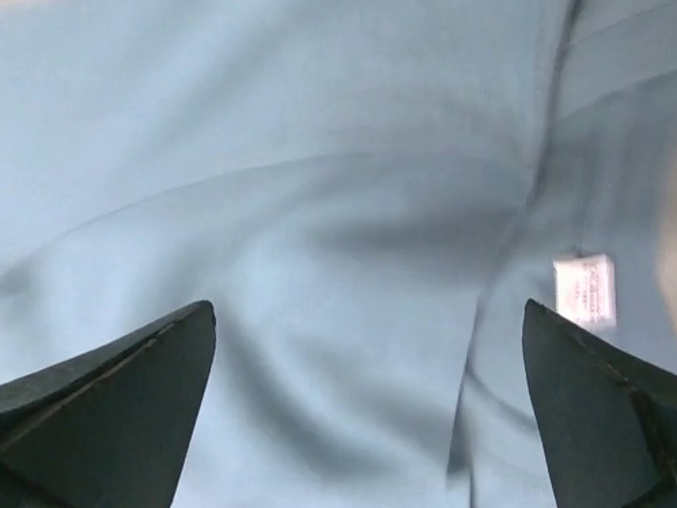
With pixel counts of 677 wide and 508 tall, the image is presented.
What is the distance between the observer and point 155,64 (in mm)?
210

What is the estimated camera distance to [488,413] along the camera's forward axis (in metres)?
0.23

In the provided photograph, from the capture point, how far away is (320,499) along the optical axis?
0.832 ft

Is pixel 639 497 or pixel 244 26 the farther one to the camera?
pixel 244 26

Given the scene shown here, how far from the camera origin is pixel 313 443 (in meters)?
0.24

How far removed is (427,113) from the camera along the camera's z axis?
19.6 centimetres

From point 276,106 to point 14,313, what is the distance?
154 mm

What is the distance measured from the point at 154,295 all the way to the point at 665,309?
21.1 centimetres

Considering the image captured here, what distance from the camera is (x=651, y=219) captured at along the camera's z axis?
0.19m

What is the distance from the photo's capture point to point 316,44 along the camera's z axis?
19.6 cm

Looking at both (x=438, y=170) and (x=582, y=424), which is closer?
(x=582, y=424)

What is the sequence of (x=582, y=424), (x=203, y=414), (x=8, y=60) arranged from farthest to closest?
(x=203, y=414) > (x=8, y=60) > (x=582, y=424)

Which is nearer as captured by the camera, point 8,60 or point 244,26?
point 244,26

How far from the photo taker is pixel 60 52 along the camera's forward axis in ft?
0.71

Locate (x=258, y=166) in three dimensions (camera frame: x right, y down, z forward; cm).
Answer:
(-3.1, -3.5, 21.4)

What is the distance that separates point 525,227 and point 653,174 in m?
0.05

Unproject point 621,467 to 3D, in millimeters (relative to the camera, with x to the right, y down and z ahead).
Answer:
(45, 34, 82)

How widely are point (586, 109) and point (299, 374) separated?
0.517ft

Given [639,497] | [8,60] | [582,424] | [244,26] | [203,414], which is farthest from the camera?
[203,414]

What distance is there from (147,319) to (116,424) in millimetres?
147

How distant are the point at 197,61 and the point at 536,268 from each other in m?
0.15

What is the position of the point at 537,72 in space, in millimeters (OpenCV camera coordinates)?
(71, -65, 184)

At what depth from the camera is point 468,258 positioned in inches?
8.20
